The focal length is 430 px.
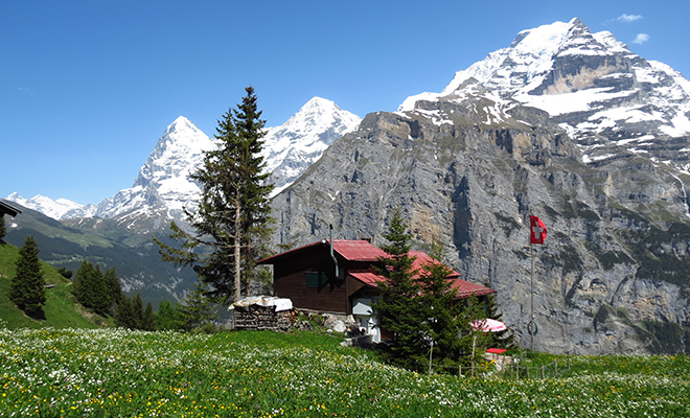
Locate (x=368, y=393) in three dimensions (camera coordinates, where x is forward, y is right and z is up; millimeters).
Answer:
(13555, 734, -5759)

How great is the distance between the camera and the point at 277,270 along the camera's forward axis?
40.7 metres

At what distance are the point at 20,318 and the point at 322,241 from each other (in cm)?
4352

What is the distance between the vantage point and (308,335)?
29266 millimetres

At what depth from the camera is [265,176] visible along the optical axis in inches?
1451

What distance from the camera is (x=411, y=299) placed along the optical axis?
74.4 ft

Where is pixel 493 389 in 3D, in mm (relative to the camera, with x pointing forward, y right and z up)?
(15688, 5381, -6514)

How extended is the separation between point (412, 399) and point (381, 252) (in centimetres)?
2967

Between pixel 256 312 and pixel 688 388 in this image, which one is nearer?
pixel 688 388

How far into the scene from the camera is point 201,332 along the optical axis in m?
29.2

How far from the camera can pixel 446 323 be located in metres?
20.8

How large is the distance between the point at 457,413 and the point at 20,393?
10979 millimetres

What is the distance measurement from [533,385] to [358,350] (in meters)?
11.0

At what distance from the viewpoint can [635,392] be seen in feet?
57.8

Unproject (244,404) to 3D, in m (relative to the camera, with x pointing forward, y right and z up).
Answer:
(11.54, -2.68, -5.21)

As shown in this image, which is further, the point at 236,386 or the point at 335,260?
the point at 335,260

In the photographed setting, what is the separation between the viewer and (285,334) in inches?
1111

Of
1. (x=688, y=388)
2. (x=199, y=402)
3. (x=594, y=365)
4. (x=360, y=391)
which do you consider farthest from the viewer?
(x=594, y=365)

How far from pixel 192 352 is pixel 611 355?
32038 millimetres

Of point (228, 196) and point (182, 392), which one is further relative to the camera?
point (228, 196)

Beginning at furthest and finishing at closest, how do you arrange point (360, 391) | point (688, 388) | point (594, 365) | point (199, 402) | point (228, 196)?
point (228, 196)
point (594, 365)
point (688, 388)
point (360, 391)
point (199, 402)

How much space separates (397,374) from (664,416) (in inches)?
349

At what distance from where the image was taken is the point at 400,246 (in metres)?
26.8
